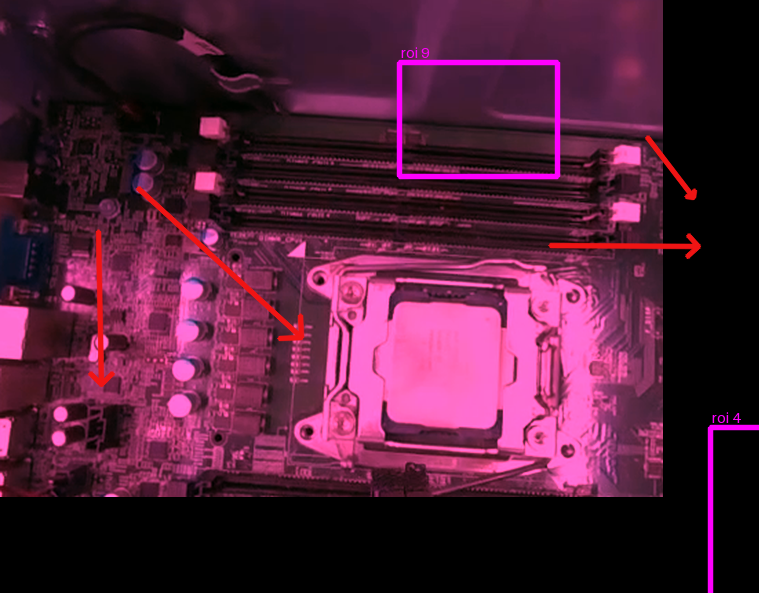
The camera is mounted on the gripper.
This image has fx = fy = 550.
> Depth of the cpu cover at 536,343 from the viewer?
approximately 19.0 cm
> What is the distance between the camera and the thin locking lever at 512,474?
approximately 18.5 cm
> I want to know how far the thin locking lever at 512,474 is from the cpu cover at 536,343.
approximately 4.7 cm
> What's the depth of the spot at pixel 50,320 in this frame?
approximately 19.1 cm
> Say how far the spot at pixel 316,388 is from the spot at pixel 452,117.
approximately 11.3 cm
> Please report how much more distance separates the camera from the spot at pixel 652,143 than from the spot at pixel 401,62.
approximately 2.8 cm
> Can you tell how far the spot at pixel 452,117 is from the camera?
approximately 20.7 cm
